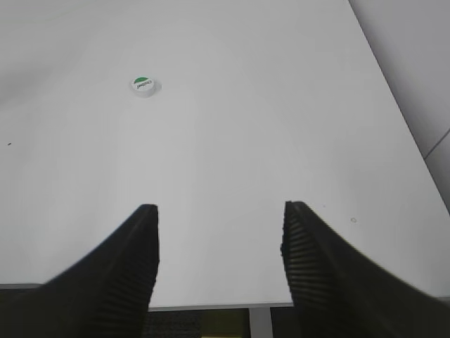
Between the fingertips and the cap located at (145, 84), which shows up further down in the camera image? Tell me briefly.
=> In the camera image, the fingertips appear further down.
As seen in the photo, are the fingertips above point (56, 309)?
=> Yes.
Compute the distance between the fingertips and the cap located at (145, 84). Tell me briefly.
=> Close to 38.5 cm.
